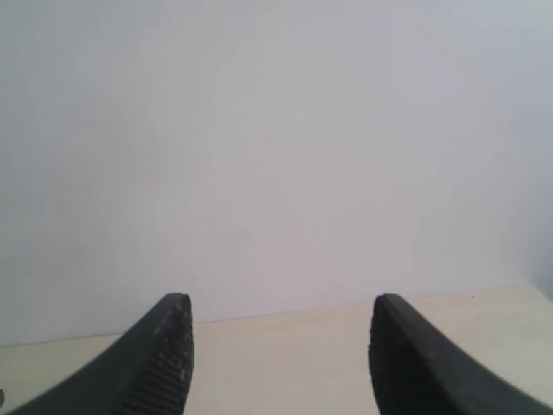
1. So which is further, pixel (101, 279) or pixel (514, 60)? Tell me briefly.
Pixel (101, 279), by depth.
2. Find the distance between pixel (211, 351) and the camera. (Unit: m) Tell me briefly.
Depth: 0.704 meters.
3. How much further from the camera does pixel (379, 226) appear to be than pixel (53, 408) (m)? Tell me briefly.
Pixel (379, 226) is farther by 0.644 meters.
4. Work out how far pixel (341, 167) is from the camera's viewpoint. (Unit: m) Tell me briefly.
It's 0.668 meters away.
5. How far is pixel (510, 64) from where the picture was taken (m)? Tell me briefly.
Somewhere near 0.611 meters.
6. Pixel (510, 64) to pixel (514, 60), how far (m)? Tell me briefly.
0.006 meters
